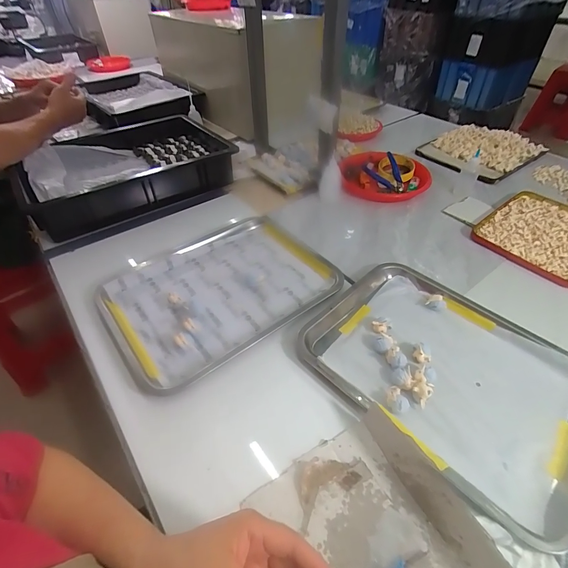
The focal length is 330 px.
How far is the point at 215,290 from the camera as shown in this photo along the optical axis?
1.852ft

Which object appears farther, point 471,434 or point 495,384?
point 495,384

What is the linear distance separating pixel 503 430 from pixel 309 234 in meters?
0.45

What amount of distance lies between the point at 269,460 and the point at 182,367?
17.4cm

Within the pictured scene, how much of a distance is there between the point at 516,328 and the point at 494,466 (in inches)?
8.79

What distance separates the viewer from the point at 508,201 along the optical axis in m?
0.75

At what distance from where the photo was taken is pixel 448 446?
15.24 inches

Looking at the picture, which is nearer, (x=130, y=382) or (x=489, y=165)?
(x=130, y=382)

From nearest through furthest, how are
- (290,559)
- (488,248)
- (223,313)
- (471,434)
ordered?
(290,559) < (471,434) < (223,313) < (488,248)

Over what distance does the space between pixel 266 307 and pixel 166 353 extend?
0.17m

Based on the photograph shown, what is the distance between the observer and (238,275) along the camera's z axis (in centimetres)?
58.8

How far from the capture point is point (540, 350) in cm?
47.2

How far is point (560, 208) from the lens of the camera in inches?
29.07

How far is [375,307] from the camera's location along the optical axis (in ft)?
1.76

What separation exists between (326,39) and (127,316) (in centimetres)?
66.0

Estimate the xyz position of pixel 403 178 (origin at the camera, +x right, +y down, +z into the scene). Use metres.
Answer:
(0.294, -0.259, 0.816)

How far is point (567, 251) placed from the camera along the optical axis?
2.057 ft

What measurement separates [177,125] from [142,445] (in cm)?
79.3

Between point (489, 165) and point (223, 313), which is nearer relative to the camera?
point (223, 313)

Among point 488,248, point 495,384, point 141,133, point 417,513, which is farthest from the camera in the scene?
point 141,133

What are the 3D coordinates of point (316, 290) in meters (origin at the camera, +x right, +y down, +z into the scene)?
(0.055, 0.010, 0.556)

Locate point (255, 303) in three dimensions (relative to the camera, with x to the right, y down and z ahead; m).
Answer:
(-0.047, 0.032, 0.544)

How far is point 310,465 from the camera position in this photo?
1.212 feet
